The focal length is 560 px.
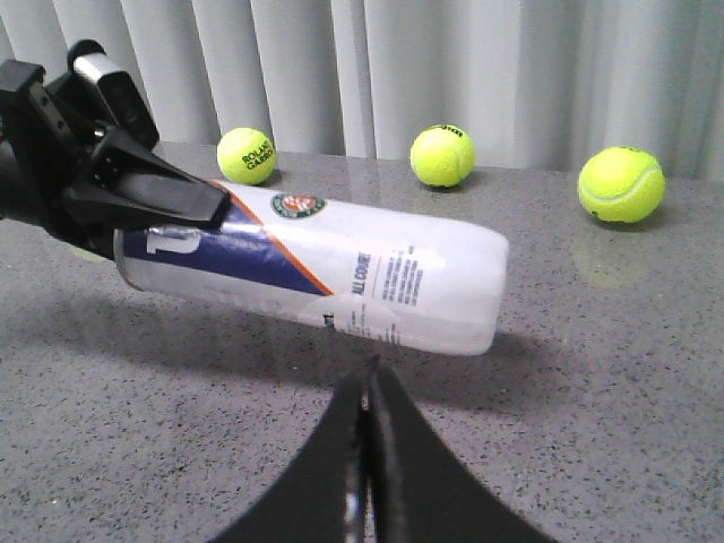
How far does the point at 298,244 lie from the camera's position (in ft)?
0.936

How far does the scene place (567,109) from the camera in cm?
61.0

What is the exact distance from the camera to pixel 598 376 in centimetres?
33.5

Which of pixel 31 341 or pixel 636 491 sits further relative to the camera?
pixel 31 341

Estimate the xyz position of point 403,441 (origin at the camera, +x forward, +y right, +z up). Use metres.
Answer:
(0.084, 0.007, -0.027)

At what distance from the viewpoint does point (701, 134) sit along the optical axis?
57.1cm

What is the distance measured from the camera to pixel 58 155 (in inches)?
11.47

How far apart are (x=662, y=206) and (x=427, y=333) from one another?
358 mm

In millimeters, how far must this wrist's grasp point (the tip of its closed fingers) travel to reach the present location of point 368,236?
174

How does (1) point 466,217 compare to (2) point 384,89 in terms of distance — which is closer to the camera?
(1) point 466,217

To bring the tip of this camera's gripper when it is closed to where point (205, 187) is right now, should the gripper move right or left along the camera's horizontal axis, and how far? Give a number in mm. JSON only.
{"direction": "left", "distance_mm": 85}

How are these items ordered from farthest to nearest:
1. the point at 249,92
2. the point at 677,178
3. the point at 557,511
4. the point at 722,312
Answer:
the point at 249,92 > the point at 677,178 > the point at 722,312 > the point at 557,511

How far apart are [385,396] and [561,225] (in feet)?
1.475

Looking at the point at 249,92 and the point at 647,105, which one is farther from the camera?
the point at 249,92

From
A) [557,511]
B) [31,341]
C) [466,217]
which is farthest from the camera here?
[466,217]

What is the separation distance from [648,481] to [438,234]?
6.12 inches

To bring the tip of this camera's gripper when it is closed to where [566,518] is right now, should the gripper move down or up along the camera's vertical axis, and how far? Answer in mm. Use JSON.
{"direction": "down", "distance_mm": 87}

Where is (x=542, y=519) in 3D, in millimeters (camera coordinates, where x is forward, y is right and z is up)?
(257, 84, -120)

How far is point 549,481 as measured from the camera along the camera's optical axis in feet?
0.902

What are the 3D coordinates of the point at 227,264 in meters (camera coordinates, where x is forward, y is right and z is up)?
(0.292, -0.068, -0.003)

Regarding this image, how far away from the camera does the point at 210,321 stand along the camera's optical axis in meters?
0.421

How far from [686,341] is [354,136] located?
18.42 inches

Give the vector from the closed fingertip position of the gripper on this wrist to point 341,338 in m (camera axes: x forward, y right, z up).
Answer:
(0.271, -0.015, -0.024)

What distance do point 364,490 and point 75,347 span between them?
0.385 meters

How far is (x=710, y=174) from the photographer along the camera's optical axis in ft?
1.892

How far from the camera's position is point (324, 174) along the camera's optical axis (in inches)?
26.66

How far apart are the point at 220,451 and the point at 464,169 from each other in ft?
1.261
